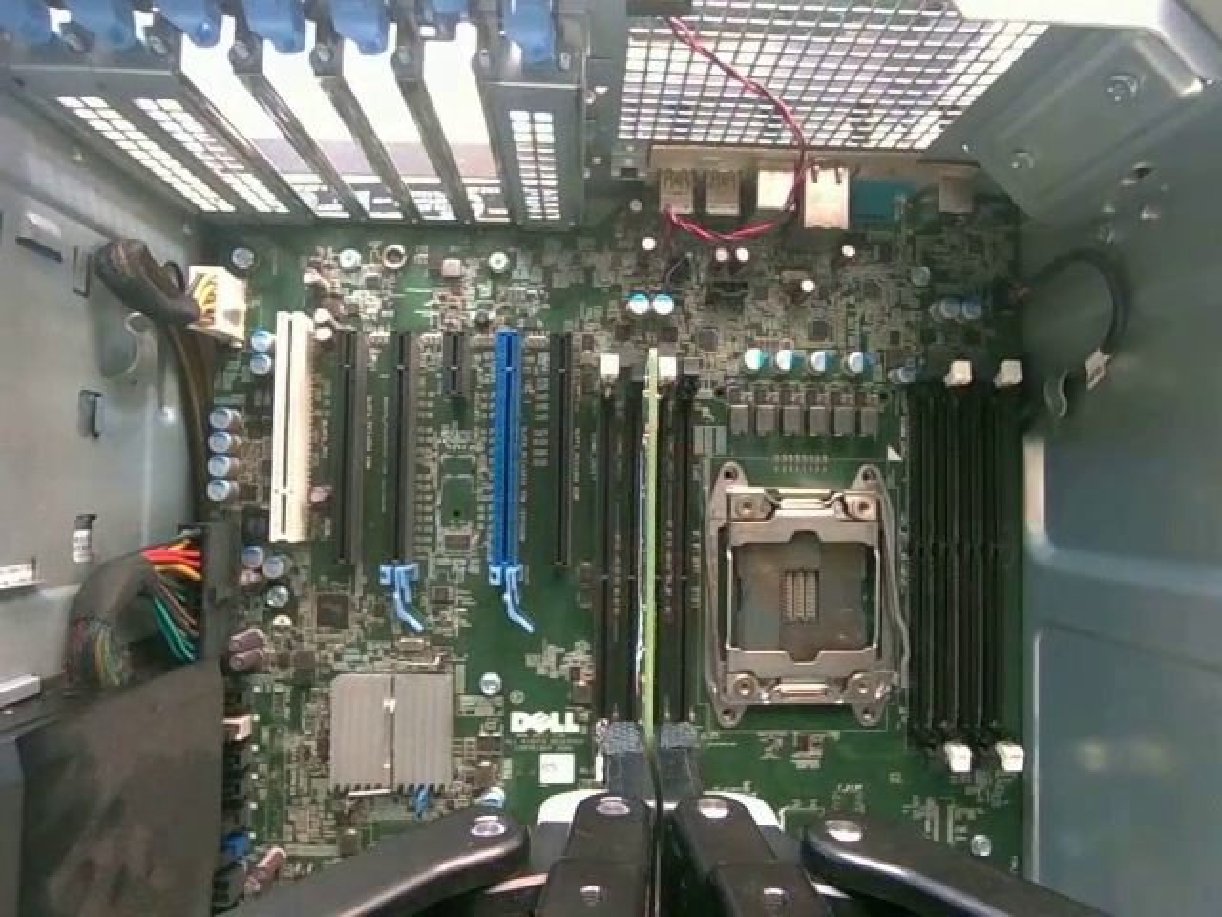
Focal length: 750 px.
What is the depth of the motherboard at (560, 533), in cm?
29.2
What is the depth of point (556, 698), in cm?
29.2
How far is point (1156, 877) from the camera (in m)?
0.232
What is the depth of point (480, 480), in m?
0.294
